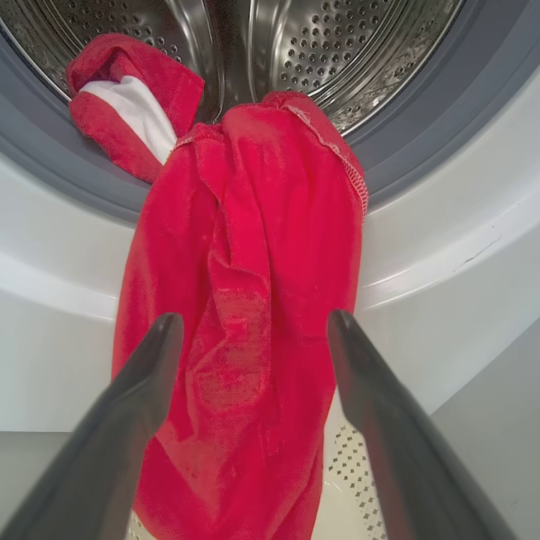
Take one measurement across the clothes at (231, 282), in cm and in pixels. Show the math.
True size ≈ 13.6 cm
Edges: (119, 301), (360, 262)
Size in the image = √((360 − 119)² + (301 − 262)²) = 244 px
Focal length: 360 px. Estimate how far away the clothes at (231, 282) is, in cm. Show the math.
Distance = focal length × true size / size in the image = 360 × 13.6 / 244 = 20.1 cm
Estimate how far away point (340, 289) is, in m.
0.203
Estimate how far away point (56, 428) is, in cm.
38.9
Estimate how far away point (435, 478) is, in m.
0.057
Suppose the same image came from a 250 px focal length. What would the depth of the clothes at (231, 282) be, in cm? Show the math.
Distance = focal length × true size / size in the image = 250 × 13.6 / 244 = 13.9 cm
